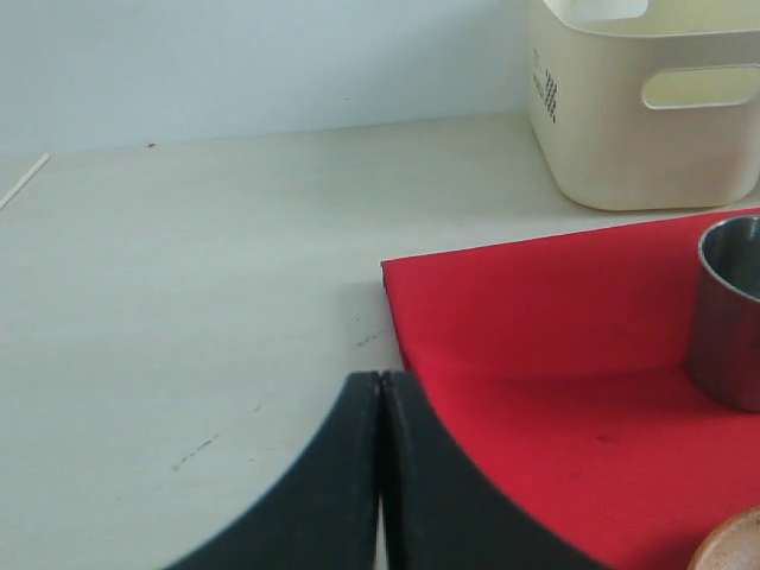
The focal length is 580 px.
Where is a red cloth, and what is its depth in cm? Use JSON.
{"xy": [542, 344], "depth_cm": 34.7}
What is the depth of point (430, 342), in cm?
35.3
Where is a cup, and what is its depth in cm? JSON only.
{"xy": [724, 339], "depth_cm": 28.4}
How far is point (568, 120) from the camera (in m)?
0.468
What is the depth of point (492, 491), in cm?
7.6
